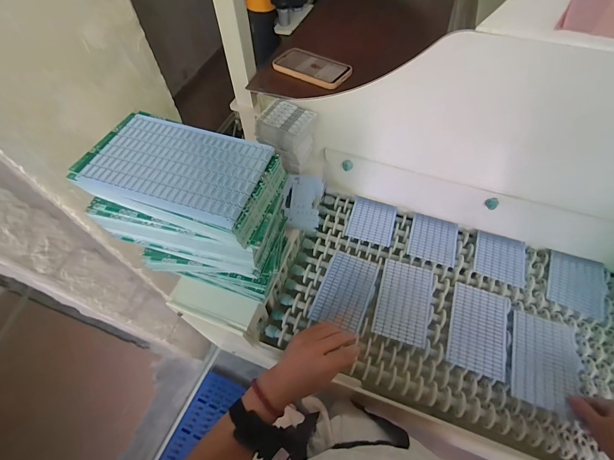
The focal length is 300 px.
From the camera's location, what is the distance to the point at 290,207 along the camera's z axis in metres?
0.59

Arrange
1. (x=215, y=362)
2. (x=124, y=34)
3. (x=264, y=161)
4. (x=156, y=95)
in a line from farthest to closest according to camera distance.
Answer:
1. (x=215, y=362)
2. (x=156, y=95)
3. (x=124, y=34)
4. (x=264, y=161)

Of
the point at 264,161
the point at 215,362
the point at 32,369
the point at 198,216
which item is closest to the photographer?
the point at 198,216

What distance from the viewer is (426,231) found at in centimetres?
69.9

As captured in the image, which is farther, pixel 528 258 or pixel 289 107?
pixel 528 258

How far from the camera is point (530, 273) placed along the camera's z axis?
0.64m

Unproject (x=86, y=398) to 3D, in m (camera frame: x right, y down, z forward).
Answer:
(-1.291, 0.990, 1.777)

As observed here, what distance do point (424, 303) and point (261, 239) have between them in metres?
0.44

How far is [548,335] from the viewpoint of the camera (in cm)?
56.9

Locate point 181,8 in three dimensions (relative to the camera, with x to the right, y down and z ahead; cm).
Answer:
(-86.9, -153.2, 209.5)

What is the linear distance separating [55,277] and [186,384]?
1.04m

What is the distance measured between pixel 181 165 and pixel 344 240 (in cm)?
45.8

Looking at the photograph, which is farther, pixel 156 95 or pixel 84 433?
pixel 84 433

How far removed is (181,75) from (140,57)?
2106 millimetres

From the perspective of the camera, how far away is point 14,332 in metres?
1.61

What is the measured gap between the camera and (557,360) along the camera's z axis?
0.54 metres

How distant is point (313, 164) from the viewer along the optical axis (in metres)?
0.68

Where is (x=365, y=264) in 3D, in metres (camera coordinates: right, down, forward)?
(0.127, 0.075, 0.651)

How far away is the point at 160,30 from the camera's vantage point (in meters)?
2.13

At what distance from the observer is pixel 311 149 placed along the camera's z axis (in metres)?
0.65

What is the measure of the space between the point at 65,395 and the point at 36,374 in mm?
198

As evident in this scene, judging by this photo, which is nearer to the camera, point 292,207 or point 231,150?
point 231,150

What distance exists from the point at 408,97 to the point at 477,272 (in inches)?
17.57
